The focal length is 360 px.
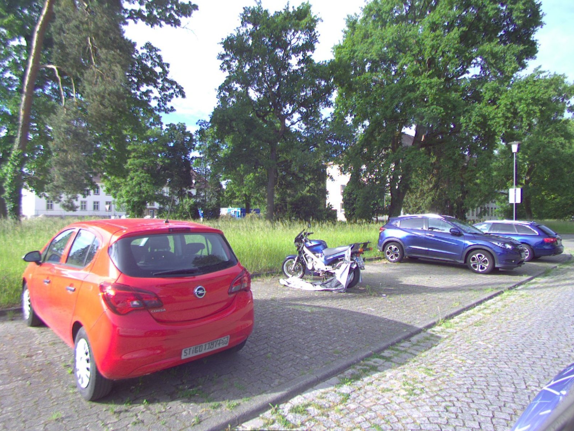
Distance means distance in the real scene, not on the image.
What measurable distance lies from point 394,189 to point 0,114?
92.1 feet

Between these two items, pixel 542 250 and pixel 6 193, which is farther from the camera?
pixel 6 193

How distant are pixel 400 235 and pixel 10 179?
849 inches

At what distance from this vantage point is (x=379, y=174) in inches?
1279

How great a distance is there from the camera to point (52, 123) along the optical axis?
1770 centimetres

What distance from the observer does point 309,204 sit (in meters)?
37.0

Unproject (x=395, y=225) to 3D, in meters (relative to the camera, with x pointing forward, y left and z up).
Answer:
(12.18, -3.65, -0.30)

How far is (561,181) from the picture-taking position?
52996 millimetres

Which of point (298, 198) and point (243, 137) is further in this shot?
point (298, 198)

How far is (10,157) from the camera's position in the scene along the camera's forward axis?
19.7 m

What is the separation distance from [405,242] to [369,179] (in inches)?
1124

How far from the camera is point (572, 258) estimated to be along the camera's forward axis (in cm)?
1457

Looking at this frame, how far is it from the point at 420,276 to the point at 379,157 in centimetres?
2626

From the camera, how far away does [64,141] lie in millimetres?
17956

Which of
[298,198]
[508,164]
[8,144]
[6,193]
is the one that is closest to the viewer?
[6,193]

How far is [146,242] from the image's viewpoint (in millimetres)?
3243

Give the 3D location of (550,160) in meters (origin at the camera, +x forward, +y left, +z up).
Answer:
(59.19, -42.11, 8.49)

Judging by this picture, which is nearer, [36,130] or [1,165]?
[36,130]

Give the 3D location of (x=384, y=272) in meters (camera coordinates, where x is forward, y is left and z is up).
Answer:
(9.80, -2.62, -1.48)

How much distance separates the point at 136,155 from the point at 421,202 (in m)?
39.9

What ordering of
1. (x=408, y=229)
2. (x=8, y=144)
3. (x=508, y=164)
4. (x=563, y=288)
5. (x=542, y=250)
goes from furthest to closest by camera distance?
(x=508, y=164)
(x=8, y=144)
(x=542, y=250)
(x=408, y=229)
(x=563, y=288)

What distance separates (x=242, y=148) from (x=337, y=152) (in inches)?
329

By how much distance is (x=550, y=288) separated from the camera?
26.7 ft
